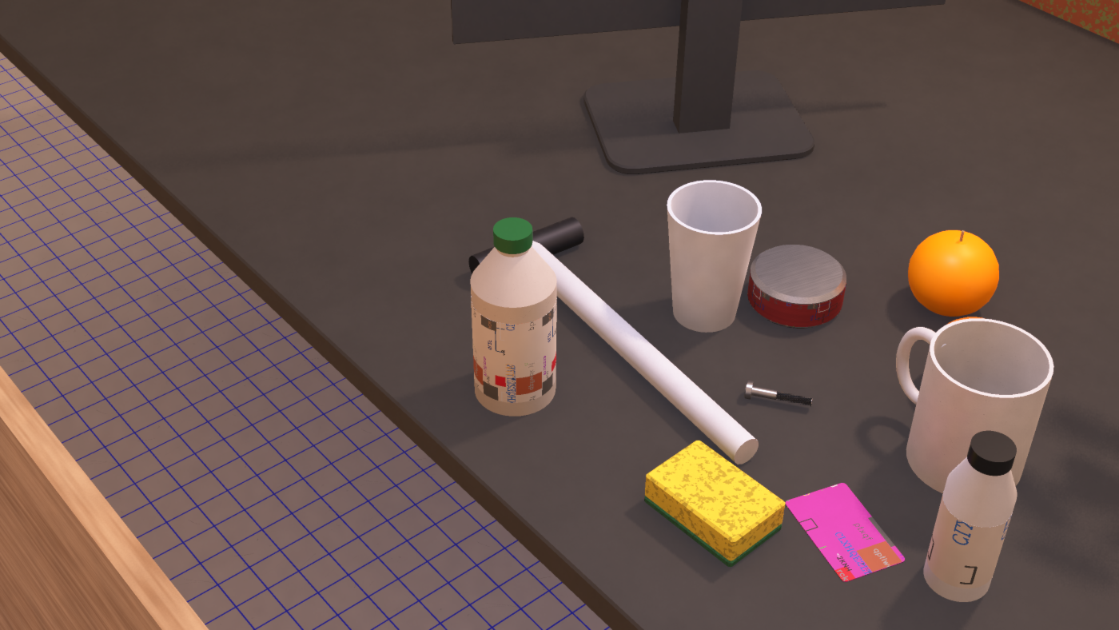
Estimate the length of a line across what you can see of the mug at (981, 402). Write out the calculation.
Actual size ≈ 9.6 cm
Edges: (915, 409), (1045, 396)
Size in pixels = √((1045 − 915)² + (409 − 396)²) = 131 px
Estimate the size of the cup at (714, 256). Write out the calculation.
Actual size ≈ 13.1 cm
Edges: (714, 181), (714, 331)
Size in pixels = 331 − 181 = 150 px
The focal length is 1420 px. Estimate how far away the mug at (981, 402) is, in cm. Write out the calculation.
Distance = focal length × actual size ÷ size in pixels = 1420 × 9.6 ÷ 131 = 104.1 cm
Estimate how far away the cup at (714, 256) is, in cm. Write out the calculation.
Distance = focal length × actual size ÷ size in pixels = 1420 × 13.1 ÷ 150 = 124.0 cm
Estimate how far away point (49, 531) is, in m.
0.944
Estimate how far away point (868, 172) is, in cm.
143.9
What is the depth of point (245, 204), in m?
1.385
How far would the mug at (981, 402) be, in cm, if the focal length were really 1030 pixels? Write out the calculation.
Distance = focal length × actual size ÷ size in pixels = 1030 × 9.6 ÷ 131 = 75.5 cm
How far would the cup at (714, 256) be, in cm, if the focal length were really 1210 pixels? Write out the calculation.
Distance = focal length × actual size ÷ size in pixels = 1210 × 13.1 ÷ 150 = 105.7 cm
